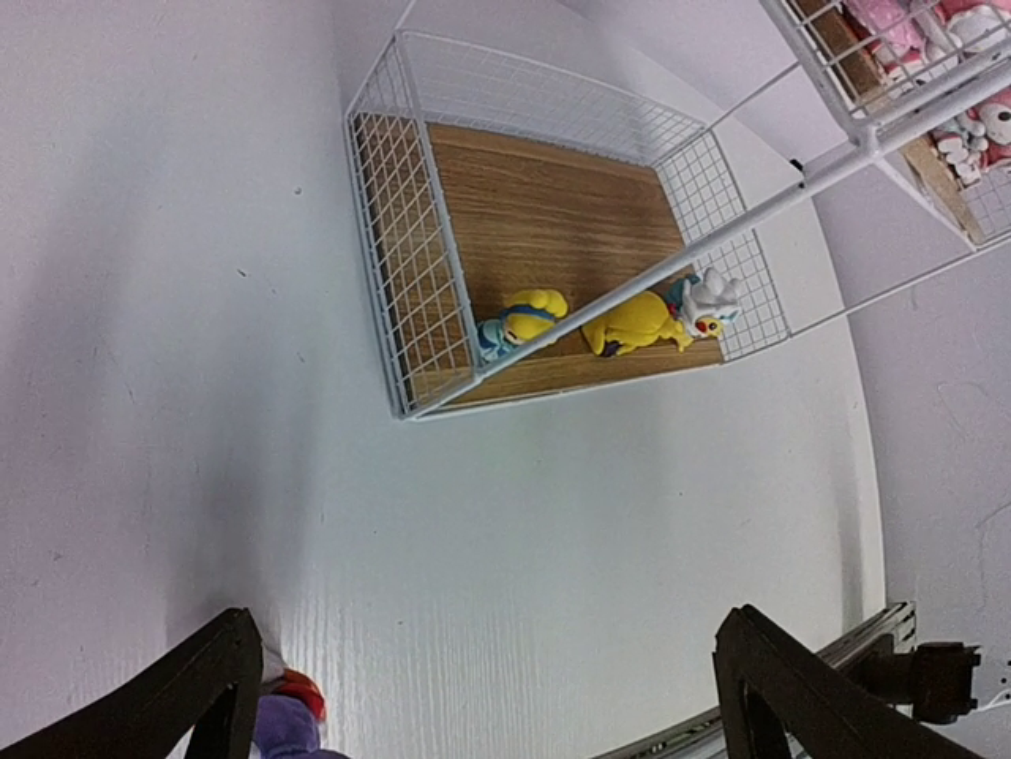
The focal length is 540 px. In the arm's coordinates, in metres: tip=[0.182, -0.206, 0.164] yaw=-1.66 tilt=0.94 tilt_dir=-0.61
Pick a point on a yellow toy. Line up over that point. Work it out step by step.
Yellow toy: at (634, 324)
Where the gripper would land: (289, 584)
Offset right in the image ≈ 0.172 m
Offset up in the image ≈ 0.148 m
Image right, in the arm's axes = (cos(yaw), sin(yaw)) = (cos(-1.66), sin(-1.66)) = (-0.089, -0.996)
Image up, in the arm's axes = (-sin(yaw), cos(yaw)) = (0.996, -0.089)
Move = offset right × image right + offset up × image up = 0.172 × (-0.089, -0.996) + 0.148 × (0.996, -0.089) = (0.132, -0.184) m
New position = tip + move = (0.182, -0.206) + (0.132, -0.184) = (0.314, -0.390) m
Length of the move = √(0.132² + (-0.184)²) = 0.226 m
Lined up to begin with (within 0.02 m)? 0.226 ≥ 0.02, so no
